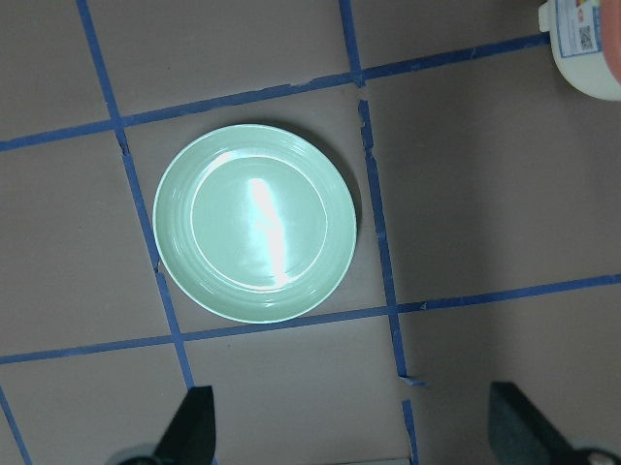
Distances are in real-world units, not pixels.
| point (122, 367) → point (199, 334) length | 105 millimetres |
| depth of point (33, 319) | 513 millimetres |
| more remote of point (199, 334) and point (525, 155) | point (199, 334) |
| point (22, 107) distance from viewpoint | 448 millimetres |
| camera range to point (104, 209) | 471 millimetres |
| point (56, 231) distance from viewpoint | 481 millimetres |
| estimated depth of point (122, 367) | 521 millimetres |
